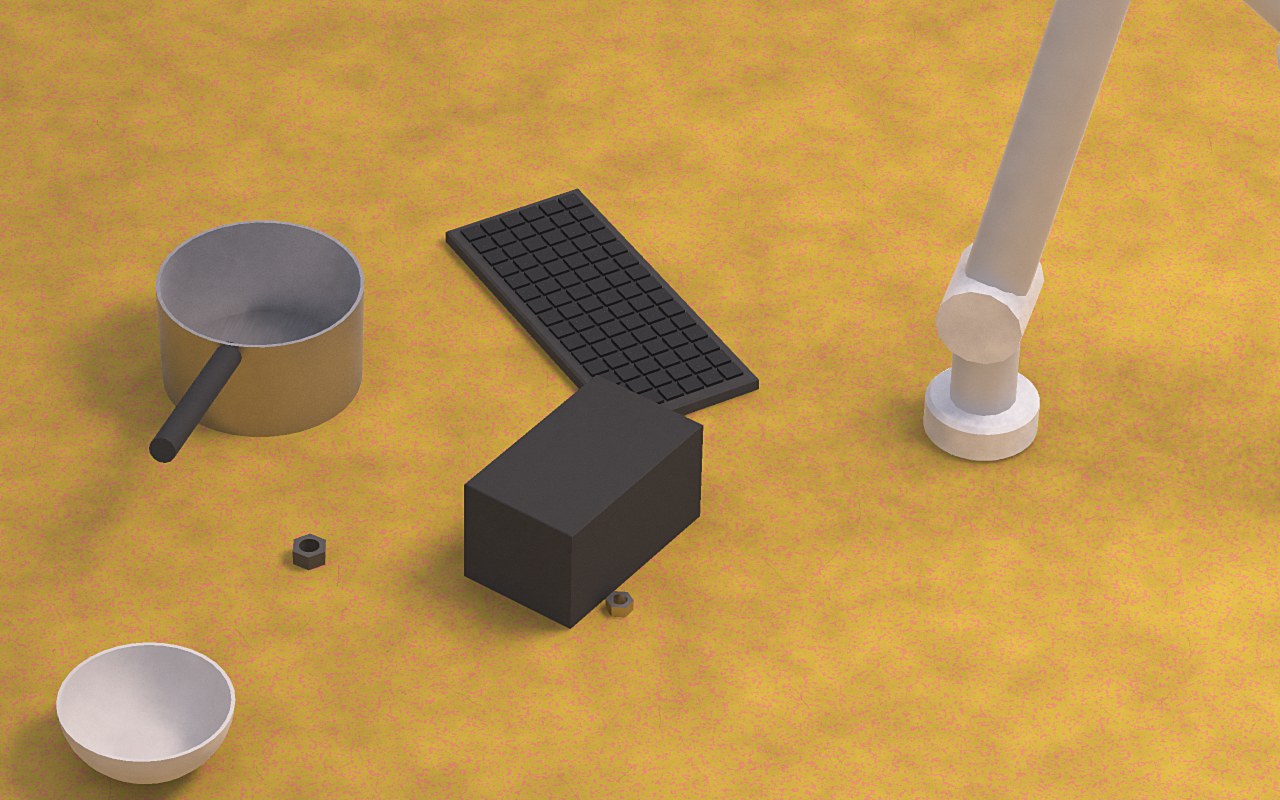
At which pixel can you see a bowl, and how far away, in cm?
(146, 711), 425.1 cm

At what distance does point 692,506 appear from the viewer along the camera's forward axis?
443.8 centimetres

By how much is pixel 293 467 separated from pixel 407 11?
0.652m

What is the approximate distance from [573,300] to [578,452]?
0.311 meters

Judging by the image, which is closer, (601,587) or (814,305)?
(601,587)

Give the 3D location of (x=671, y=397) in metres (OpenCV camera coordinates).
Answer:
(0.026, -0.002, 4.549)

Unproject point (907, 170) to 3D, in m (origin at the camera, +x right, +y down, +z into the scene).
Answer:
(0.233, -0.200, 4.829)

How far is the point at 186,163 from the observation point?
4.815 metres

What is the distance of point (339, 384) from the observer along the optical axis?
4531 millimetres

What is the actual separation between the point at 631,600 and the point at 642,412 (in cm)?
15.5

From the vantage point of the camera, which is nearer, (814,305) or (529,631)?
(529,631)

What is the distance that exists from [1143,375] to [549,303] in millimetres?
499

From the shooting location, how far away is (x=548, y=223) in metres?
4.730

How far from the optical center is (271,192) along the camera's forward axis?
4.785 m

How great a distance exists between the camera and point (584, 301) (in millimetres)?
4647

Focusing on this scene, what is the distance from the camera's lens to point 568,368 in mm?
4585

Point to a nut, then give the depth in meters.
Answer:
[309, 551], 4.413 meters

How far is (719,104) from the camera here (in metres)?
4.900
